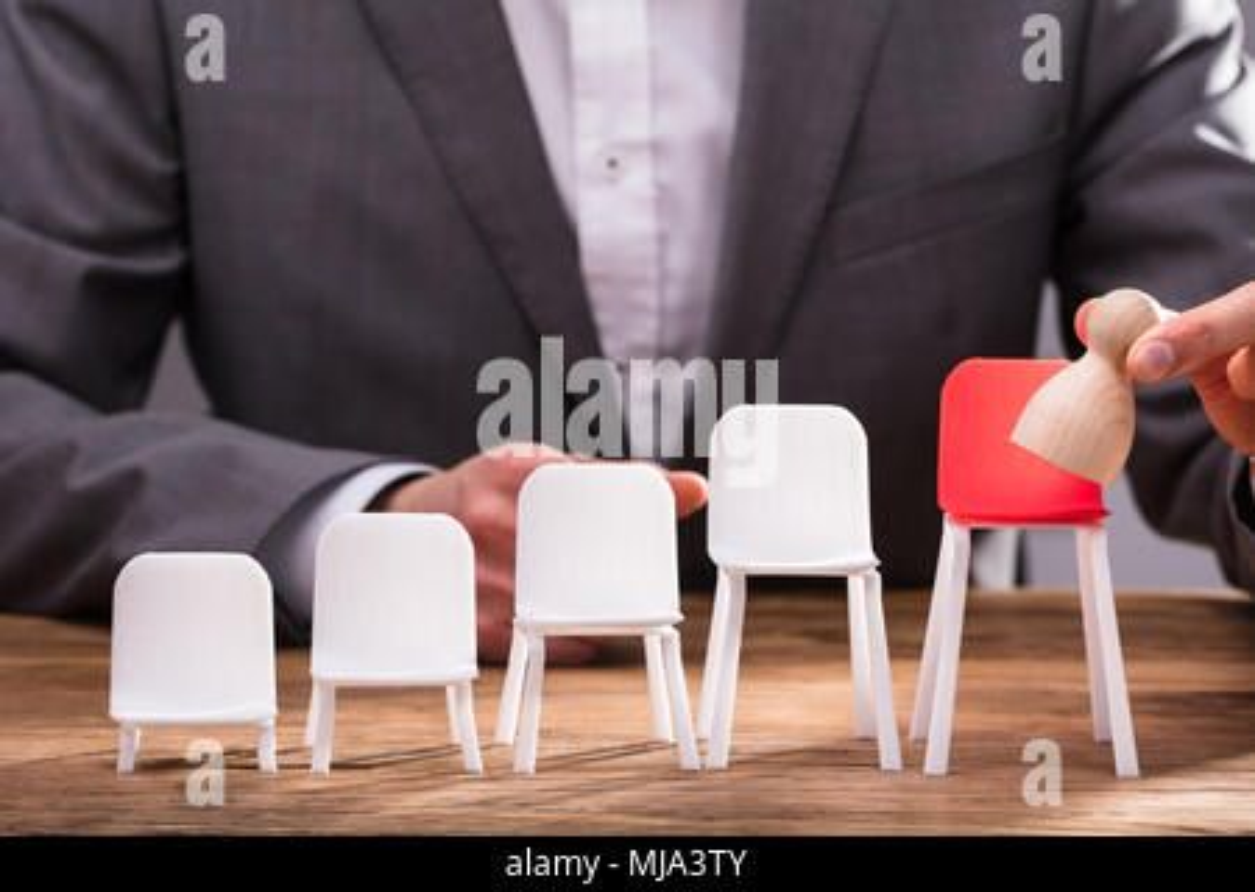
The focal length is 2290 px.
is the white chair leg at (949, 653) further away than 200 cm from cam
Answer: No.
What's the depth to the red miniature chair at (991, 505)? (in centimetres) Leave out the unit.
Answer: 73.4
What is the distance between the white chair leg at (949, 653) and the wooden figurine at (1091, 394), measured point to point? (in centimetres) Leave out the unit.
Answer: 9.4
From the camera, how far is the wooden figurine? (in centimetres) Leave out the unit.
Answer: 69.0
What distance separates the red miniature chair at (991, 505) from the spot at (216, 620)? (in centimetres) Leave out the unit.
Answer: 24.7
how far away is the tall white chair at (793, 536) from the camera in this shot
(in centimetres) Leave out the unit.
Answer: 72.4
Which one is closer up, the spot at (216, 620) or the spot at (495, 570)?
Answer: spot at (216, 620)
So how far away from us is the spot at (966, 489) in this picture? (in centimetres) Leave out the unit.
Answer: 73.4
